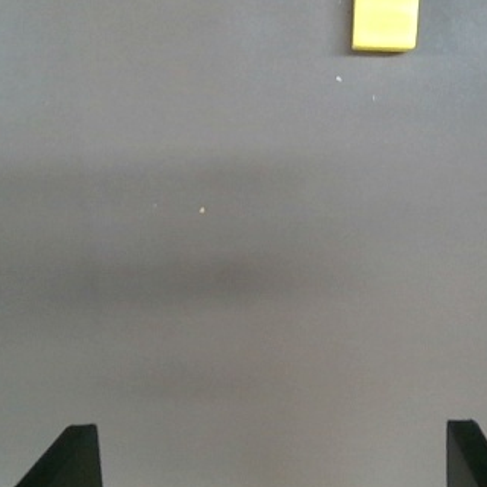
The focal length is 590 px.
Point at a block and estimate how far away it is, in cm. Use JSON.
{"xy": [385, 14], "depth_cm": 46.3}
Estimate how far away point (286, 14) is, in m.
0.510
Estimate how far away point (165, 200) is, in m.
0.545
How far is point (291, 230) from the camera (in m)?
0.546
